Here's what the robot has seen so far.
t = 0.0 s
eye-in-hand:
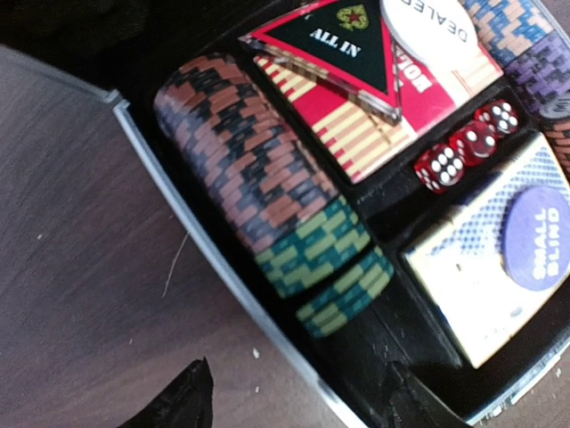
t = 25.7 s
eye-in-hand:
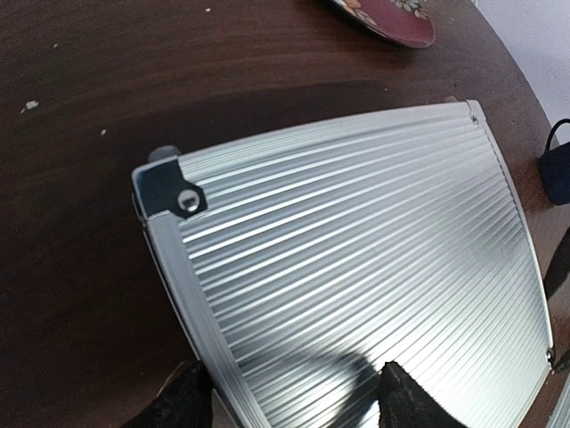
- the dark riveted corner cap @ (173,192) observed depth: 81 mm
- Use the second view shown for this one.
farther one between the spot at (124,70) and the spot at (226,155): the spot at (124,70)
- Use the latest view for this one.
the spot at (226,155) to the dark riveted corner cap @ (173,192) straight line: 21 mm
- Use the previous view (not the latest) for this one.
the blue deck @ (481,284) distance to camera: 103 mm
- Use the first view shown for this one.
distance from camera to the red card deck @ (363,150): 107 mm
